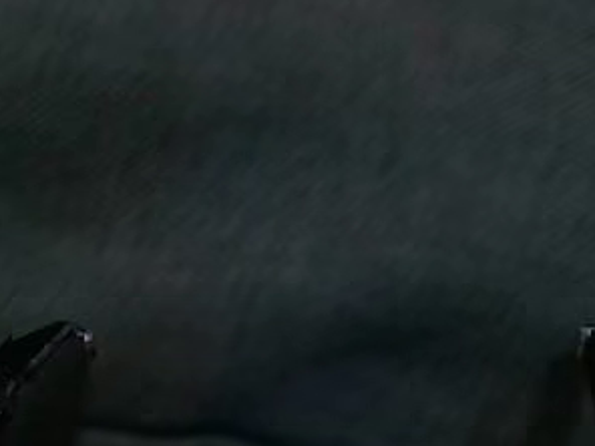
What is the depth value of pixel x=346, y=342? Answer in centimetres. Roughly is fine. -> 11 centimetres
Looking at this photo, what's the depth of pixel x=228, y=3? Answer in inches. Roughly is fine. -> 5 inches
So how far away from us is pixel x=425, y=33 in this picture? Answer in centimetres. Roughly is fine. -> 12 centimetres
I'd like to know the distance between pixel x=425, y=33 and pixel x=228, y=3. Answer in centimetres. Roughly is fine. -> 3 centimetres
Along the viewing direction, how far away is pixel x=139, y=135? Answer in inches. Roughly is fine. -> 4 inches
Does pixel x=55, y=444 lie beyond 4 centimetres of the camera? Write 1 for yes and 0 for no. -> 1
